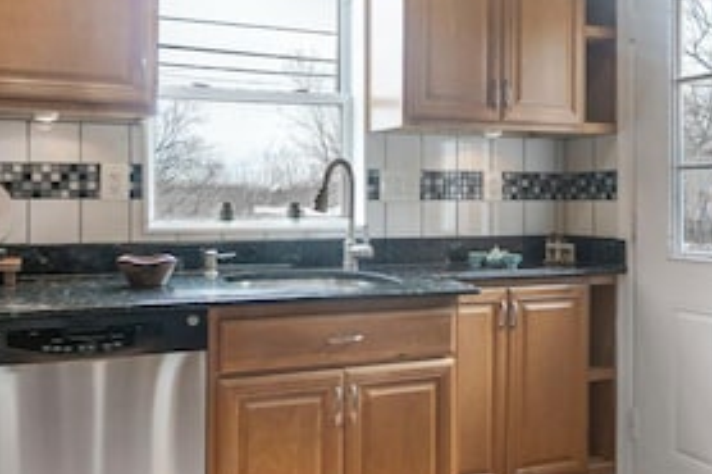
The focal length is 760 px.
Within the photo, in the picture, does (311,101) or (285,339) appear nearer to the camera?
(285,339)

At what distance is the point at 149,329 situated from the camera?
1925 millimetres

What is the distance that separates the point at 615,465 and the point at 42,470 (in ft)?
7.06

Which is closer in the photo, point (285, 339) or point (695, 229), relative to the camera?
point (285, 339)

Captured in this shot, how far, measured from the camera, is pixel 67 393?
183 cm

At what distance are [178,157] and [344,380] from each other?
3.55 ft

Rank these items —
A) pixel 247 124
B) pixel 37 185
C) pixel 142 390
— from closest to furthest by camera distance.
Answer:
pixel 142 390
pixel 37 185
pixel 247 124

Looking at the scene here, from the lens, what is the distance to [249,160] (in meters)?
2.86

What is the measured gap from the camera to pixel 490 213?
321 cm

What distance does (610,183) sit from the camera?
308cm

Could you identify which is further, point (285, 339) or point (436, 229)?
point (436, 229)

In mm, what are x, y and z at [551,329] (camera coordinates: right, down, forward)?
(720, 341, 2854)

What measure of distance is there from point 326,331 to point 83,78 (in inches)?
39.8

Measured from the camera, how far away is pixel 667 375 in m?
2.82

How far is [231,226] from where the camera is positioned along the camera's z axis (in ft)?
8.83

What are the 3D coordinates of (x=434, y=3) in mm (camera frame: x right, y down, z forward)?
(272, -826, 2709)

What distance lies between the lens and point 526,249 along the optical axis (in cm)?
327

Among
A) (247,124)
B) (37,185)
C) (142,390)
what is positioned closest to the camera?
(142,390)

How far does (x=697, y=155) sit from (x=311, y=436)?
167 cm

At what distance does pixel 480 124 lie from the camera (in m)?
2.81

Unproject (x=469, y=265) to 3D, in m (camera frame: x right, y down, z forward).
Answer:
(0.45, 0.11, 3.04)

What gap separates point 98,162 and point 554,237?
1893 mm

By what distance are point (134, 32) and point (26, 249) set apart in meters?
0.77
